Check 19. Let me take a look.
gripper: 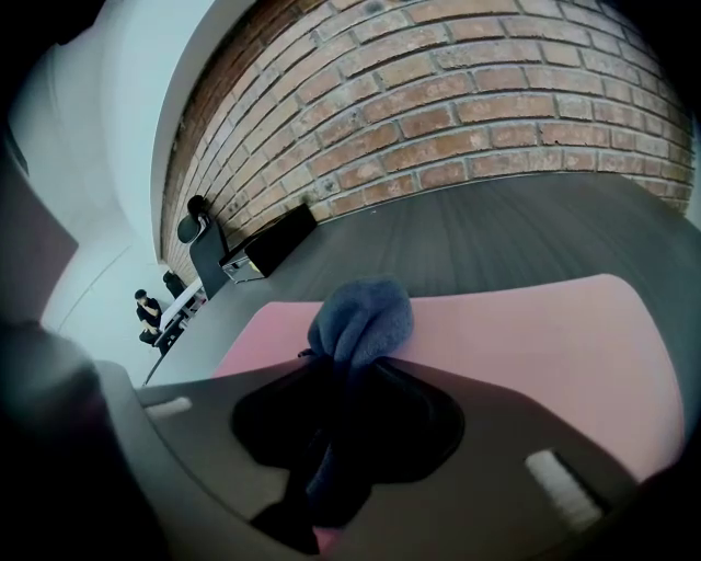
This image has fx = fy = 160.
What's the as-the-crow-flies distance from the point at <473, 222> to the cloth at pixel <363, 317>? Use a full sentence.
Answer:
The straight-line distance between the point at <473, 222> and the cloth at pixel <363, 317> is 20.5 centimeters.
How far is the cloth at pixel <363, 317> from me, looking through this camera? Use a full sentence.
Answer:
In this image, the depth of the cloth at pixel <363, 317> is roughly 10.6 centimeters.
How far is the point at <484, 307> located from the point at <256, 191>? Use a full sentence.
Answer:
The Euclidean distance from the point at <484, 307> to the point at <256, 191> measures 68.2 centimeters.
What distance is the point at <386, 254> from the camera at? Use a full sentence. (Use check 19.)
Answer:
The estimated depth of the point at <386, 254> from the camera is 22.2 centimeters.
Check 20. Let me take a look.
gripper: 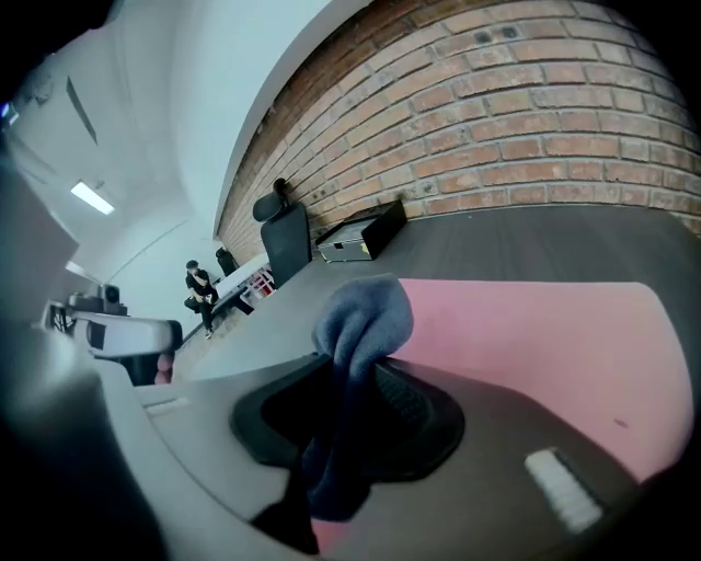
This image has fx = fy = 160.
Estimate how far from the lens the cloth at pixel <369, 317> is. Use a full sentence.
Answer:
The range from the camera to the cloth at pixel <369, 317> is 10.8 centimeters.
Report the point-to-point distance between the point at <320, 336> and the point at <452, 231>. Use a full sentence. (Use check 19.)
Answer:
Going straight from the point at <320, 336> to the point at <452, 231> covers 20.5 centimeters.
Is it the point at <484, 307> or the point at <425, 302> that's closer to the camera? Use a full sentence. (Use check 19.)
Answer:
Looking at the point at <484, 307> and the point at <425, 302>, what sits nearer the lens is the point at <484, 307>.
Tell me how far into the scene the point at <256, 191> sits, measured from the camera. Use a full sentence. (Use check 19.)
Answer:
The camera sees the point at <256, 191> at a depth of 51.2 centimeters.
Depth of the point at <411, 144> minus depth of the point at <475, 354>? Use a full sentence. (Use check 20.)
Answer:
Behind the point at <475, 354>, at a greater camera distance, sits the point at <411, 144>, by 25.7 centimeters.
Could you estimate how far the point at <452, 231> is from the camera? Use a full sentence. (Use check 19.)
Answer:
The estimated depth of the point at <452, 231> from the camera is 19.7 centimeters.
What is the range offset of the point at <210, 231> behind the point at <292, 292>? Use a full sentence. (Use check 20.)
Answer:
The point at <210, 231> sits deeper in the scene than the point at <292, 292>, by 200.2 centimeters.
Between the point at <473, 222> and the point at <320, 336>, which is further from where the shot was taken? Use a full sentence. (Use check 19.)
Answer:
Comparing the point at <320, 336> with the point at <473, 222>, the object at greater depth is the point at <473, 222>.
